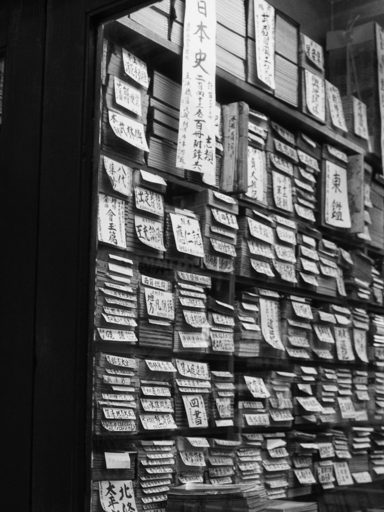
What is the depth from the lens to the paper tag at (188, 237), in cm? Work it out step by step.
Edge pixels: (170, 212), (203, 256)
Physical size parallel to the image plane ~ 17.7 cm
Apparent size = sqrt((203 - 170)**2 + (256 - 212)**2) = 55 px
Focal length ~ 750 px
Distance = focal length * physical size / apparent size = 750 * 17.7 / 55 = 241.4 cm
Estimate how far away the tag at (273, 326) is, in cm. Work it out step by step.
Edge pixels: (267, 296), (273, 348)
Physical size parallel to the image plane ~ 19.2 cm
Apparent size = sqrt((273 - 267)**2 + (348 - 296)**2) = 52 px
Distance = focal length * physical size / apparent size = 750 * 19.2 / 52 = 276.9 cm
